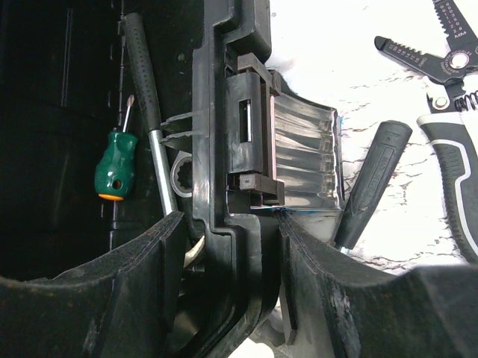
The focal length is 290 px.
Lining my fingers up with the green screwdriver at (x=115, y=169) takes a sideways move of 10.2 cm to the left.
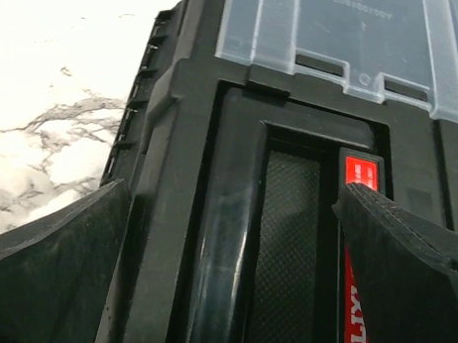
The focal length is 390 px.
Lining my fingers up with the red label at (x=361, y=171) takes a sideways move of 5.2 cm to the right.
